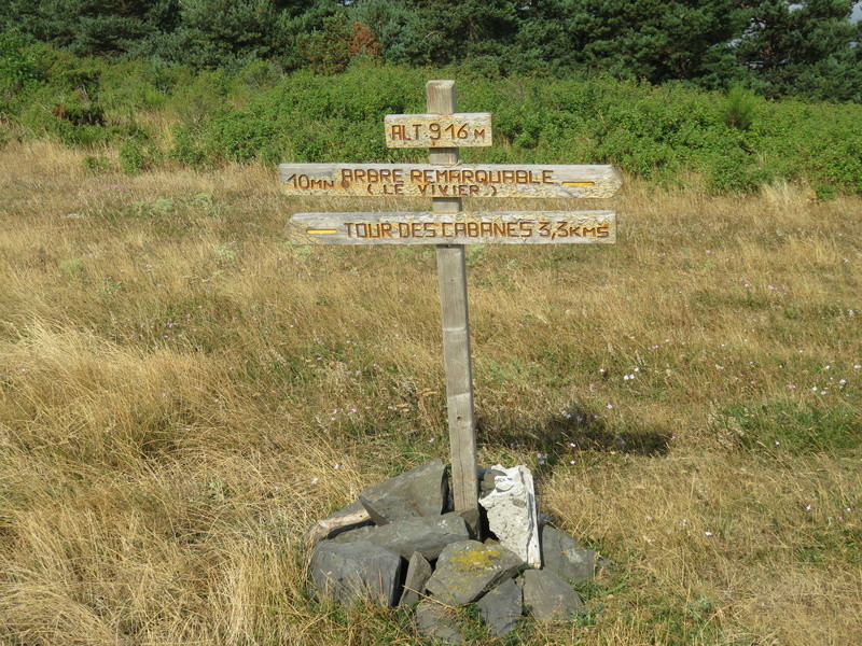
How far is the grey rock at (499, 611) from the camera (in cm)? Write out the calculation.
Edge pixels: (480, 617), (522, 591)
Actual size ≈ 20.1 cm
Size in the image = √((522 − 480)² + (617 − 591)²) = 49 px
Focal length ≈ 820 px
Distance = focal length × actual size / size in the image = 820 × 20.1 / 49 = 336.4 cm
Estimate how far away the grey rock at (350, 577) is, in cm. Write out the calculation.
Edge pixels: (309, 573), (401, 573)
Actual size ≈ 38.4 cm
Size in the image = 401 − 309 = 92 px
Distance = focal length × actual size / size in the image = 820 × 38.4 / 92 = 342.3 cm
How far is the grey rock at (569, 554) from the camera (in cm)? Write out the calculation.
Edge pixels: (540, 542), (596, 572)
Actual size ≈ 28.0 cm
Size in the image = √((596 − 540)² + (572 − 542)²) = 64 px
Distance = focal length × actual size / size in the image = 820 × 28.0 / 64 = 358.8 cm
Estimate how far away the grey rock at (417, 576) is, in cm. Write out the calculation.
Edge pixels: (420, 553), (406, 608)
Actual size ≈ 24.0 cm
Size in the image = √((420 − 406)² + (608 − 553)²) = 57 px
Distance = focal length × actual size / size in the image = 820 × 24.0 / 57 = 345.3 cm
